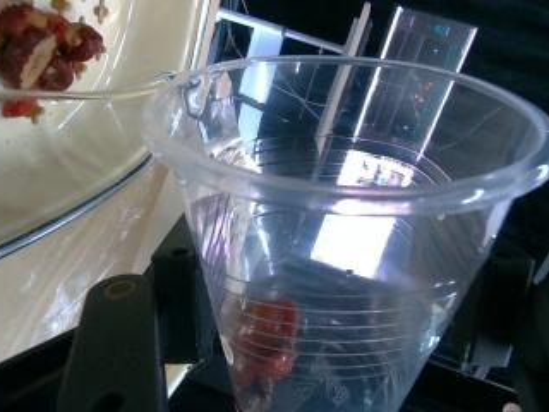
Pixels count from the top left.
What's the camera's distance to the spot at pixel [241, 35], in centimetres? around 193.9 centimetres
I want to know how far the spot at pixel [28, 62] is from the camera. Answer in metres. around 0.097 metres
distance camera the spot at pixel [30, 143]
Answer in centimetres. around 11.3 centimetres
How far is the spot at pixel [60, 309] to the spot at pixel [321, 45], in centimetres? around 170.2 centimetres
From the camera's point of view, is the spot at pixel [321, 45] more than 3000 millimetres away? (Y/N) N
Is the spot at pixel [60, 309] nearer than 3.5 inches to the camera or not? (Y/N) N
